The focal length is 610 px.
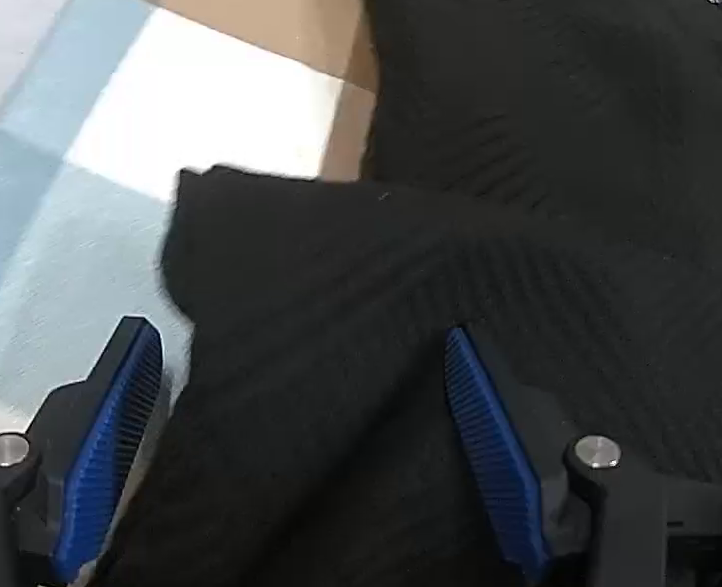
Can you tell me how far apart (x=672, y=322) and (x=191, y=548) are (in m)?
0.153

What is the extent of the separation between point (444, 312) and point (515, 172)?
0.202 ft

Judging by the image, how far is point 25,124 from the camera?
5.46 inches

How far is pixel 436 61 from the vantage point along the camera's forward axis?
185 millimetres

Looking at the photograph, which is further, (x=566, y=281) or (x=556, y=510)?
(x=566, y=281)

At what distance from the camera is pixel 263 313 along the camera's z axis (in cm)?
13.6

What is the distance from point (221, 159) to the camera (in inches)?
6.27

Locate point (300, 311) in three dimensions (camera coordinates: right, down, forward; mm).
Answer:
(-13, 4, 137)

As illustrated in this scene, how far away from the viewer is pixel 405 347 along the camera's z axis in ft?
0.459

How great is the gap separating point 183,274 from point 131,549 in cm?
6.5

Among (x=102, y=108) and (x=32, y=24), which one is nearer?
(x=102, y=108)

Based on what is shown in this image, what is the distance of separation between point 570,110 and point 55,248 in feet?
0.583

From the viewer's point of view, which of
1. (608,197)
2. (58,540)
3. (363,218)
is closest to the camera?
(58,540)

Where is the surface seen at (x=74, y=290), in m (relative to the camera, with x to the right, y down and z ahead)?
(-0.066, 0.001, 0.130)

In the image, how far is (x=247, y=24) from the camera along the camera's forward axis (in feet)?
0.598

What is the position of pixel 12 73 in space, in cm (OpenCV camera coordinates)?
(-44.2, -26.3, 64.2)

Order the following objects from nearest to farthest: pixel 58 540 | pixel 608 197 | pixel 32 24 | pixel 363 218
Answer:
pixel 58 540, pixel 363 218, pixel 608 197, pixel 32 24

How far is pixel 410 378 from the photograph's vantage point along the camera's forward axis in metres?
0.137

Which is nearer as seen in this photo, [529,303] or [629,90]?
[529,303]

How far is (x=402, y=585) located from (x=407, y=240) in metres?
0.081

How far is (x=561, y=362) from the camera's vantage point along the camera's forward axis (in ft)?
0.506

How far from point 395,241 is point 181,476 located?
74mm

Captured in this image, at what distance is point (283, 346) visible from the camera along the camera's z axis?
0.133m
